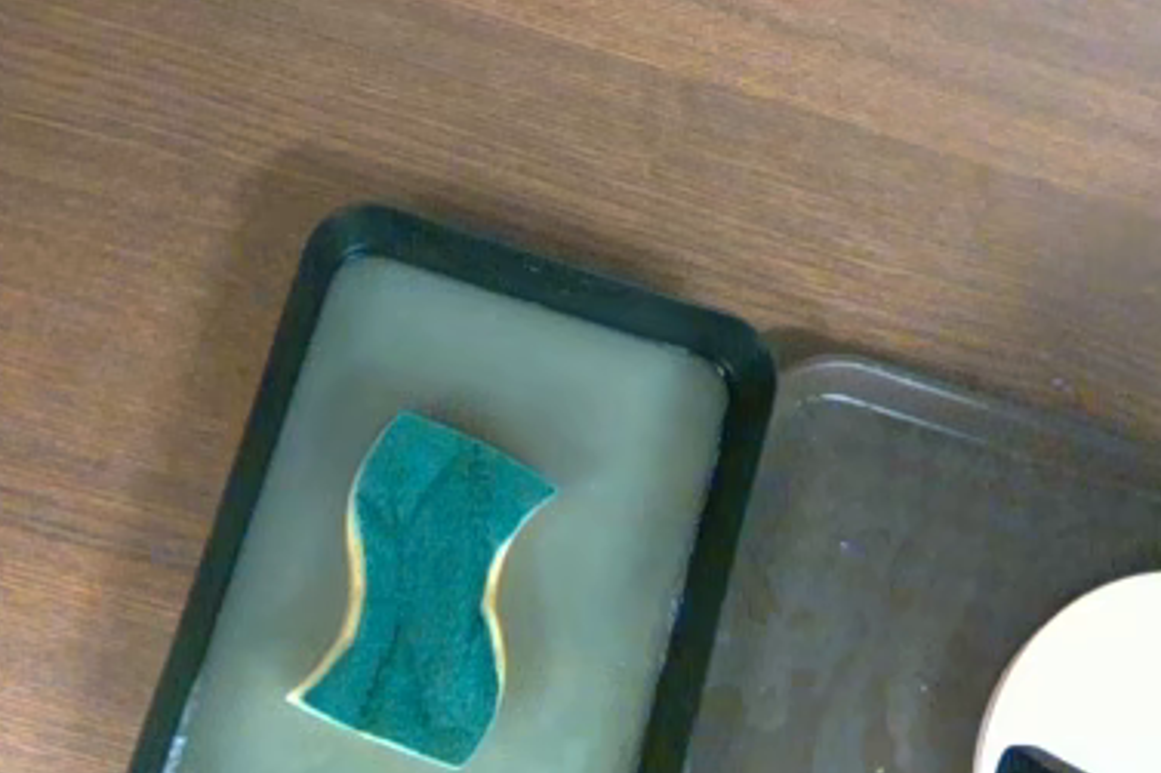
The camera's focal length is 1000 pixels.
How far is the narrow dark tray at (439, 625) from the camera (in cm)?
37.6
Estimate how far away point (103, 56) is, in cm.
42.1
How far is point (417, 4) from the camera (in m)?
0.442
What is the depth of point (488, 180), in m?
0.431
